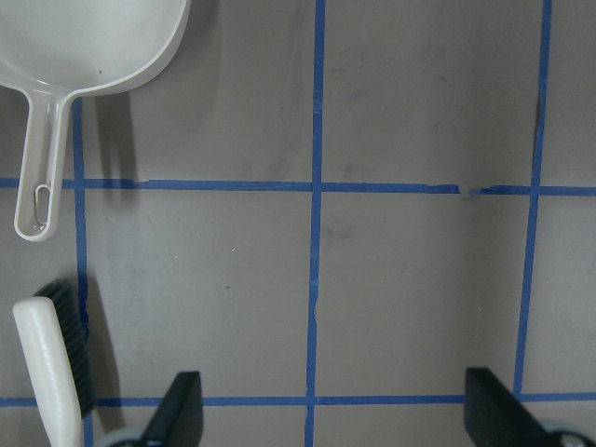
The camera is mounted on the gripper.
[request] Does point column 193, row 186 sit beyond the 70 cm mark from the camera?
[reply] No.
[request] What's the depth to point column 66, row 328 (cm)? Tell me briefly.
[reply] 42.6 cm or so.
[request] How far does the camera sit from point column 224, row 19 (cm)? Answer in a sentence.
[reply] I'd estimate 42.7 cm.
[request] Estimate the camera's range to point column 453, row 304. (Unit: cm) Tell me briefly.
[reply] Approximately 47.5 cm.
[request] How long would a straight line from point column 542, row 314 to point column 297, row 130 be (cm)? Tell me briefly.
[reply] Estimated: 34.0 cm.
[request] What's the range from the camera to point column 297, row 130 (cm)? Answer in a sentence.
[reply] Its depth is about 44.4 cm.
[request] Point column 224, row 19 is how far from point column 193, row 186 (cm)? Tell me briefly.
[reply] roughly 17.0 cm
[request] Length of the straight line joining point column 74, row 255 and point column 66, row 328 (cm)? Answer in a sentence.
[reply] It comes to 7.4 cm.
